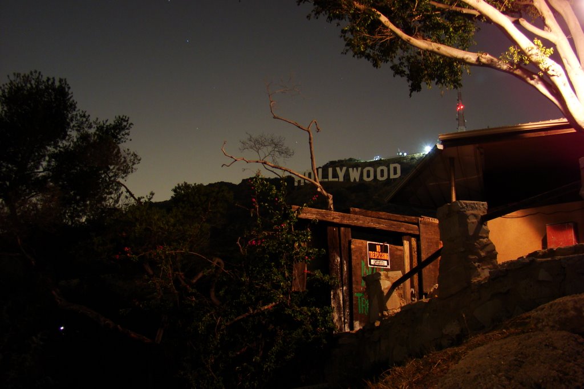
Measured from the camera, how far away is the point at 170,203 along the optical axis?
1755 centimetres

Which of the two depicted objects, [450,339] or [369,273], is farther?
[369,273]

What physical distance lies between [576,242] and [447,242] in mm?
6113

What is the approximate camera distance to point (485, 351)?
4.70m

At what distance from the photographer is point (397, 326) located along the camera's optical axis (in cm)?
723

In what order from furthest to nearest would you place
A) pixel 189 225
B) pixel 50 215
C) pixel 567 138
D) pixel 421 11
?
pixel 50 215, pixel 189 225, pixel 421 11, pixel 567 138

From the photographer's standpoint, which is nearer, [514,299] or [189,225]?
[514,299]

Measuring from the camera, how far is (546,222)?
11.5m

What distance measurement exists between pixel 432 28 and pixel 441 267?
28.7ft

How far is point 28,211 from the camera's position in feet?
58.1

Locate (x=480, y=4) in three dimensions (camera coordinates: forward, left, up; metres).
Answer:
(11.01, -4.13, 4.16)

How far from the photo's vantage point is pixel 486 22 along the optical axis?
13.1m

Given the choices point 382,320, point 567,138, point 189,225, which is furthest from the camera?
point 189,225

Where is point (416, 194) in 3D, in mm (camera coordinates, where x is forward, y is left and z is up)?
(13922, -3435, 0)

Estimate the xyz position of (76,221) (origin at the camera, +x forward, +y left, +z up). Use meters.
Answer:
(18.98, 8.13, -1.03)

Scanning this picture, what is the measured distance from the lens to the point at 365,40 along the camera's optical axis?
13469mm

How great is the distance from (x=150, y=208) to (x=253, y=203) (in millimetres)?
6959

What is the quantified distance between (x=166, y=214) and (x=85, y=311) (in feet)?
12.3

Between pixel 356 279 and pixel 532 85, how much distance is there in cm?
568

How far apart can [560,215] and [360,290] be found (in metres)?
4.95

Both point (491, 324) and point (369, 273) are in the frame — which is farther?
point (369, 273)

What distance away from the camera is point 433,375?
16.4 feet

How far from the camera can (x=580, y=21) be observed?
36.9ft
